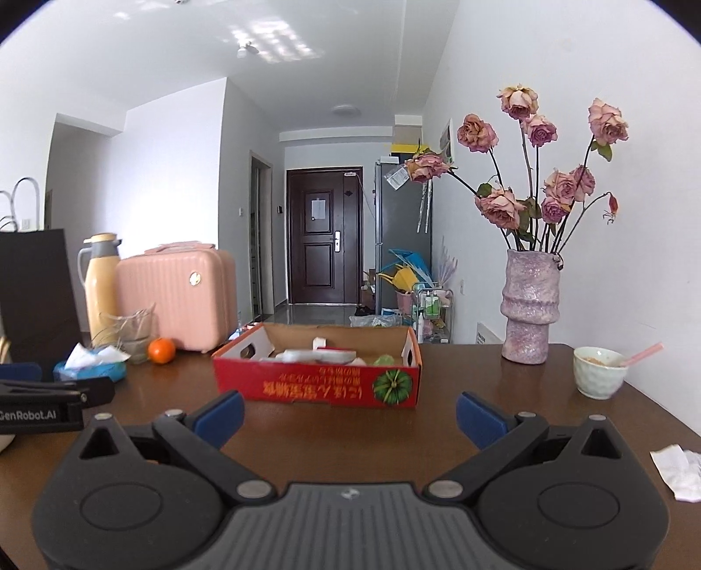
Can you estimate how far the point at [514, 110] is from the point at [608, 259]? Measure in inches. 15.8 in
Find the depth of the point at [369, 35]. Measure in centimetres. 186.5 cm
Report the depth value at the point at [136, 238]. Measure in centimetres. 276.3 cm
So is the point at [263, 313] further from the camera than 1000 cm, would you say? no
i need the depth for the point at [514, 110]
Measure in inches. 17.3 in
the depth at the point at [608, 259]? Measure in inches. 22.4 in
